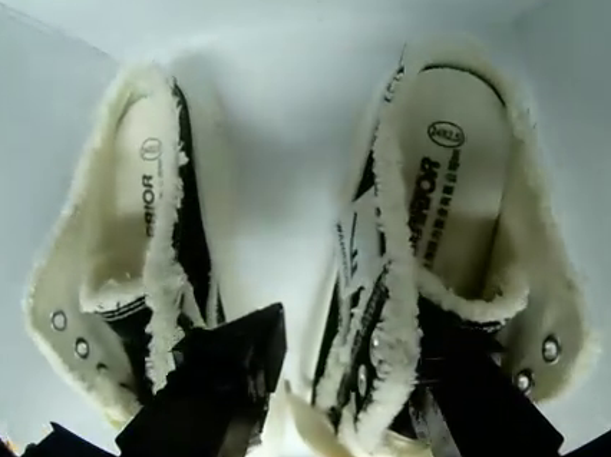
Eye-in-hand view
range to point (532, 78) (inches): 5.2
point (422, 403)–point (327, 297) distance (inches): 4.0
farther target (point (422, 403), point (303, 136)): point (303, 136)
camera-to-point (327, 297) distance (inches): 6.6
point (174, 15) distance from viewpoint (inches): 5.2
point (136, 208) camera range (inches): 6.1
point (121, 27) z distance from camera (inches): 5.1
